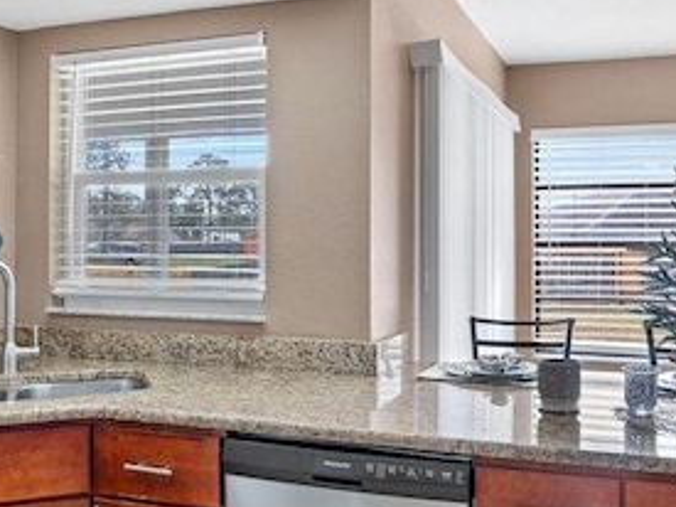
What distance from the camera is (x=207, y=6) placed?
3075 mm

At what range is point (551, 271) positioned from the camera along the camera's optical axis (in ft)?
16.8

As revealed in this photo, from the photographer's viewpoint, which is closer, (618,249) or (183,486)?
(183,486)

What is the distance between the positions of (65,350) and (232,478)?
1.48 m

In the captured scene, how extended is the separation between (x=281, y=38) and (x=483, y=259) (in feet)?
5.12

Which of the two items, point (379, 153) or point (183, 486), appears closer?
point (183, 486)

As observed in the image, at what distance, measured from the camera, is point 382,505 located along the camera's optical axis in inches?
76.8

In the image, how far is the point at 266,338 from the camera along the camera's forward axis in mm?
2984

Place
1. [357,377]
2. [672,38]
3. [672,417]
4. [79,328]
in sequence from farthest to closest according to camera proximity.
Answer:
[672,38]
[79,328]
[357,377]
[672,417]

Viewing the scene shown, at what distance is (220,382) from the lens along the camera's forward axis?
2.68m

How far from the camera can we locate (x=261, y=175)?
303 centimetres

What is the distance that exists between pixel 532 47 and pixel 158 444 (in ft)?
11.2

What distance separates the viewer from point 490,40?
178 inches

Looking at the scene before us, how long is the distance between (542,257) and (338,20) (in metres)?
2.74

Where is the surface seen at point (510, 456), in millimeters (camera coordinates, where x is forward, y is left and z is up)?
(1830, -401, -469)

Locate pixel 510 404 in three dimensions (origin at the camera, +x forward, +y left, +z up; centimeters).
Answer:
(227, -50, -43)

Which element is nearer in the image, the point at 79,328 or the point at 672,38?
the point at 79,328

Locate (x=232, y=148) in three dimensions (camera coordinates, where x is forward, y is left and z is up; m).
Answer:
(3.09, 0.39, 0.40)

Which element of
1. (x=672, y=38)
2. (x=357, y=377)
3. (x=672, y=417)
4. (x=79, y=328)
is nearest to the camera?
(x=672, y=417)

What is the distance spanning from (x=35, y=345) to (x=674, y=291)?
2542 mm

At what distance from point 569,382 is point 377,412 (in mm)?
527

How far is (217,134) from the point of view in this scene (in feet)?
10.2

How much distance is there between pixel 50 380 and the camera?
113 inches
